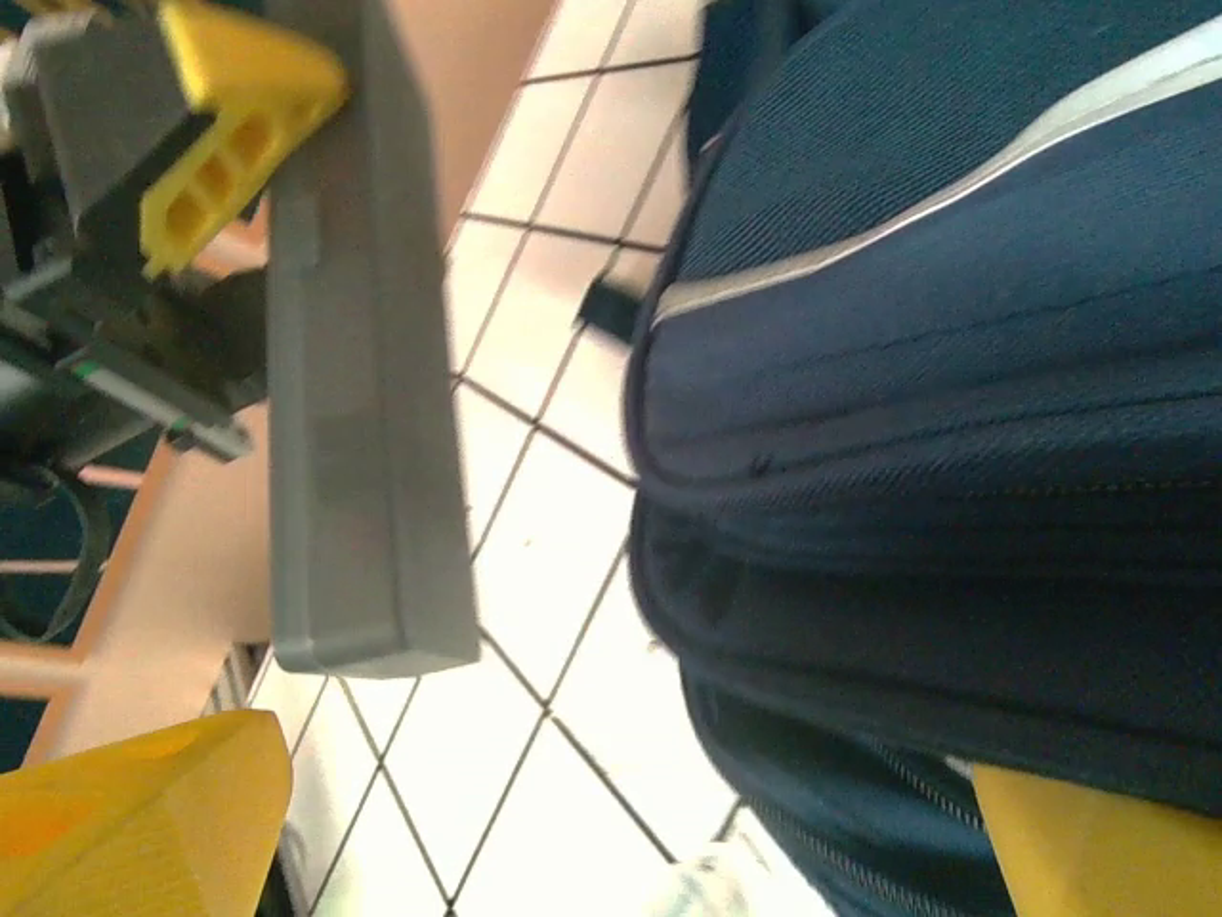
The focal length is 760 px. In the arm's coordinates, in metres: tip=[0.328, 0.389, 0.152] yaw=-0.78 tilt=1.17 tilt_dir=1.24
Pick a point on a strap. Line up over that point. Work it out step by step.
Strap: at (90, 507)
Where the gripper would land: (894, 786)
Offset right in the picture ≈ -0.171 m
Offset up in the picture ≈ 0.081 m
Picture right, in the arm's axes = (cos(yaw), sin(yaw)) = (cos(-0.78), sin(-0.78)) = (0.711, -0.703)
Picture up, in the arm's axes = (-sin(yaw), cos(yaw)) = (0.703, 0.711)
Move = offset right · picture right + offset up · picture up = -0.171 · (0.711, -0.703) + 0.081 · (0.703, 0.711) = (-0.065, 0.178) m
Goal = tip + move = (0.328, 0.389) + (-0.065, 0.178) = (0.263, 0.567) m
Distance to move = √((-0.065)² + 0.178²) = 0.189 m
Lined up already (within 0.02 m)? 0.189 ≥ 0.02, so no
